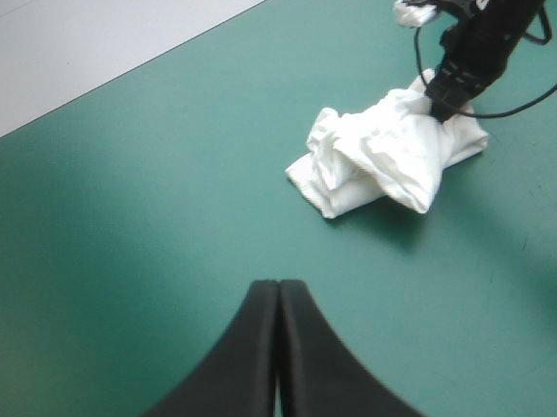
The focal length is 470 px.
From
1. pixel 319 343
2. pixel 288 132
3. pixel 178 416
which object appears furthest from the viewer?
pixel 288 132

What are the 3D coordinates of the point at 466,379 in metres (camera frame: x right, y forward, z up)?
(0.169, 0.442, -0.154)

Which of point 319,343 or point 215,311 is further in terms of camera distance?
point 215,311

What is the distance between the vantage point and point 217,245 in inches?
20.96

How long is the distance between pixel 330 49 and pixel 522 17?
30.6 cm

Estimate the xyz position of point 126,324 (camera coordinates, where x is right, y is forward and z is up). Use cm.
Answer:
(-15.7, 50.0, -12.0)

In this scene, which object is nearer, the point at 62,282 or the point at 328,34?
the point at 62,282

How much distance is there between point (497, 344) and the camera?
453 mm

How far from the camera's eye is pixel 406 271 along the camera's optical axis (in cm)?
49.5

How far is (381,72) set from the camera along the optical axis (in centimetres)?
63.4

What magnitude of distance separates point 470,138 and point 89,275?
45.3 cm

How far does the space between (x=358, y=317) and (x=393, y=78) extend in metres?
0.33

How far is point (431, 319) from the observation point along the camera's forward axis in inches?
18.48

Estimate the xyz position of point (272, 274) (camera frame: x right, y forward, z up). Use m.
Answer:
(-0.006, 0.508, -0.070)

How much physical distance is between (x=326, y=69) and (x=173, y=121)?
0.22 metres

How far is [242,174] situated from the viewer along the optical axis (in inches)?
22.69

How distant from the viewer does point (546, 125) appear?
1.860ft

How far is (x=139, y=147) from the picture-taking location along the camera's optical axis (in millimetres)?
614

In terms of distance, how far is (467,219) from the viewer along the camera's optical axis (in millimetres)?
518

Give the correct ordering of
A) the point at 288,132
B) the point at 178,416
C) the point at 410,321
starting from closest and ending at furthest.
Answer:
the point at 178,416
the point at 410,321
the point at 288,132

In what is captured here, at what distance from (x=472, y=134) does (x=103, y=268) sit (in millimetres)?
441

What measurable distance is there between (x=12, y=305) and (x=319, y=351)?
0.54 metres

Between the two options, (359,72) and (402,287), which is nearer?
(402,287)
